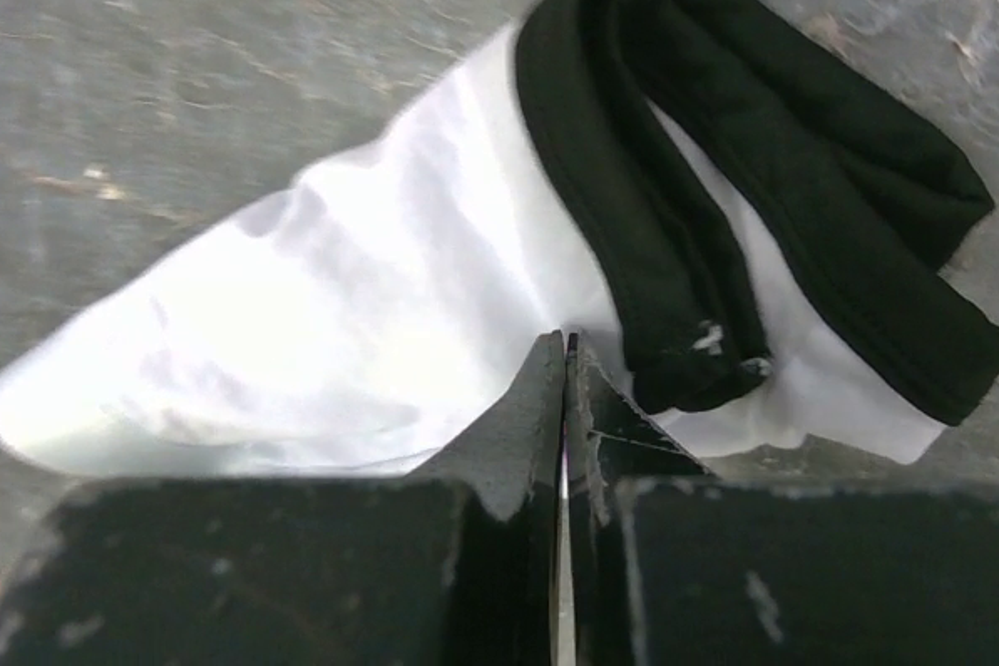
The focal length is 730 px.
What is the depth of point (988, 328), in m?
0.138
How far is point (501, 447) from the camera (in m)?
0.088
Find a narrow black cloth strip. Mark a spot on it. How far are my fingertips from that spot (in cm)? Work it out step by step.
Where the fingertips would meet: pixel (566, 348), depth ≈ 15.0 cm
Narrow black cloth strip: pixel (860, 184), depth ≈ 14.2 cm
Ahead = object depth − fingertip depth = 14.2 − 15.0 = -0.8 cm
Right of the fingertips ≈ 5.8 cm
Down from the fingertips ≈ -3.3 cm
Straight-line distance = √(ahead² + right² + down²) = √((-0.8)² + 5.8² + (-3.3)²) = 6.7 cm
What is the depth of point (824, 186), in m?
0.140
